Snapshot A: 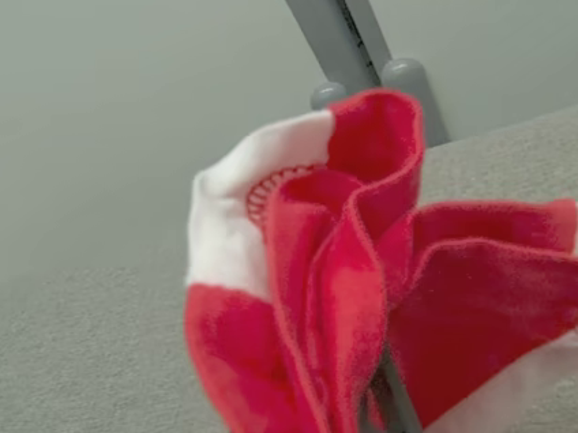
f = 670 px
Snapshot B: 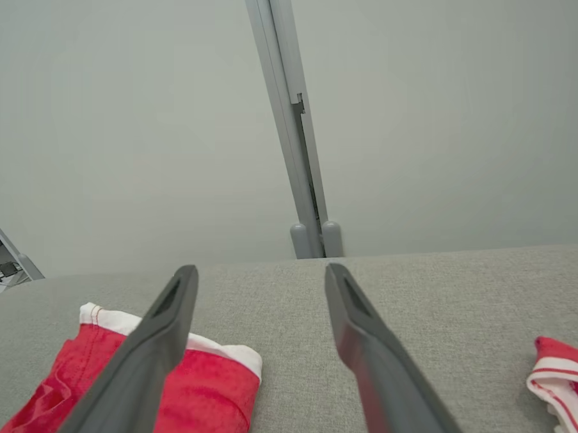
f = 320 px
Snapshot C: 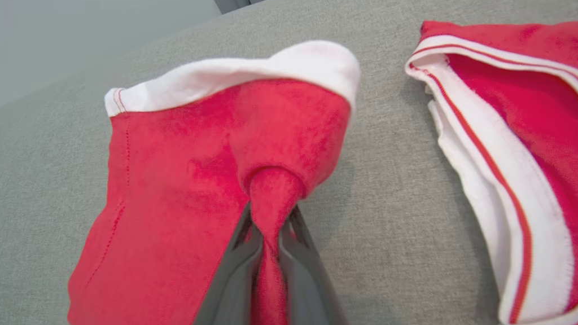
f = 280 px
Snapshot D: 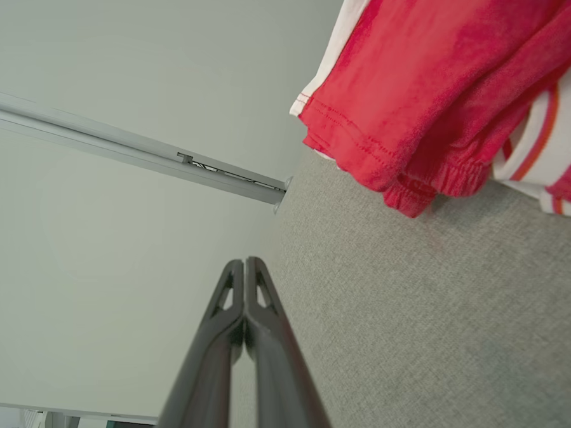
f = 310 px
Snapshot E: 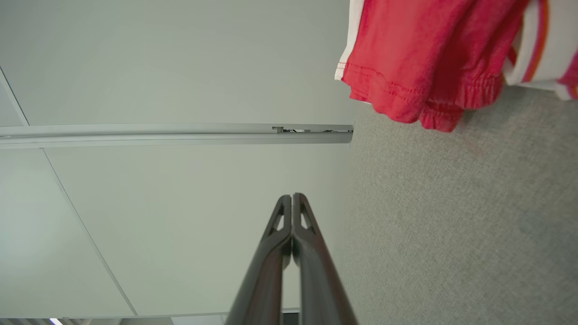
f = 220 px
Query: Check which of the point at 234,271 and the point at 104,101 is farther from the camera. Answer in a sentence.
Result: Of the point at 234,271 and the point at 104,101, the one with the larger depth is the point at 234,271.
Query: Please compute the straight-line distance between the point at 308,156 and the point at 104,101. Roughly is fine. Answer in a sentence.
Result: The Euclidean distance from the point at 308,156 to the point at 104,101 measures 65 cm.
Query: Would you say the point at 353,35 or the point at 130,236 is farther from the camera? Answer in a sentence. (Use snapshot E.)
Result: Comparing the point at 130,236 and the point at 353,35, the more distant object is the point at 130,236.
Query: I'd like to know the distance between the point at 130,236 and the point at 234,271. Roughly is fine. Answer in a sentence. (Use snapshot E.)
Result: In the real scene, the point at 130,236 and the point at 234,271 are separated by 44 cm, point to point.
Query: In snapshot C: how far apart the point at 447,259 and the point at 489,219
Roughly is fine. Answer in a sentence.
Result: The point at 447,259 and the point at 489,219 are 3 cm apart.
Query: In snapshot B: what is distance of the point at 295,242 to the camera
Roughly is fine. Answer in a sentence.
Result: The distance between the lens and the point at 295,242 is 73 cm.
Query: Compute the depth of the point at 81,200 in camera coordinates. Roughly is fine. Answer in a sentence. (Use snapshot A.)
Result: From the lens, the point at 81,200 is about 80 cm away.
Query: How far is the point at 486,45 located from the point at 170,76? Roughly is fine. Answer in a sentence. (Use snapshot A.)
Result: The distance from the point at 486,45 to the point at 170,76 is 29 cm.
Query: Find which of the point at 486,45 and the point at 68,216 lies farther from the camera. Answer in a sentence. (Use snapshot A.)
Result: In terms of distance to the camera, between the point at 486,45 and the point at 68,216 the larger belongs to the point at 68,216.
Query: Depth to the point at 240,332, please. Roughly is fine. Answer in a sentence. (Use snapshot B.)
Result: The point at 240,332 sits 28 cm from the camera.
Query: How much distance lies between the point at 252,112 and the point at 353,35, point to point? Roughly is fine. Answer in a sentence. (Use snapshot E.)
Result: The straight-line distance between the point at 252,112 and the point at 353,35 is 52 cm.
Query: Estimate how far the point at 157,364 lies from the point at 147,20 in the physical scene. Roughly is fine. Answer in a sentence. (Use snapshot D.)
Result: A straight line from the point at 147,20 to the point at 157,364 would be 90 cm long.
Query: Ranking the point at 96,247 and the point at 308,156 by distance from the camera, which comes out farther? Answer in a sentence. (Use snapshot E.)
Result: Between the point at 96,247 and the point at 308,156, the more distant from the lens is the point at 96,247.
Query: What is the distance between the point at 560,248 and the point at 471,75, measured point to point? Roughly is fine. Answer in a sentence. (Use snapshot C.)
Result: The estimated distance from the point at 471,75 to the point at 560,248 is 10 cm.
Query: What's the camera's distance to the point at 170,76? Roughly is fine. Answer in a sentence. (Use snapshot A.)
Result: The camera sees the point at 170,76 at a depth of 66 cm.
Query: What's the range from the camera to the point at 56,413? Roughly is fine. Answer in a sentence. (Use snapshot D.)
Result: The picture puts the point at 56,413 at a depth of 86 cm.
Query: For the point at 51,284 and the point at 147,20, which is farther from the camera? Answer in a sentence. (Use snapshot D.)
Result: Depth comparison of the point at 51,284 and the point at 147,20: the farther is the point at 51,284.
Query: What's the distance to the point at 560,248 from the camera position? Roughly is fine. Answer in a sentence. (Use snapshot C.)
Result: Relative to the camera, the point at 560,248 sits at a depth of 11 cm.
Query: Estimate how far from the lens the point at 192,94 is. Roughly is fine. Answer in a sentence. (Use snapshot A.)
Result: The point at 192,94 appears at a camera distance of 68 cm.
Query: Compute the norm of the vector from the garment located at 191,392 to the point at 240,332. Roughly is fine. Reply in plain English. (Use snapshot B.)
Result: Straight-line distance, the garment located at 191,392 to the point at 240,332: 9 cm.
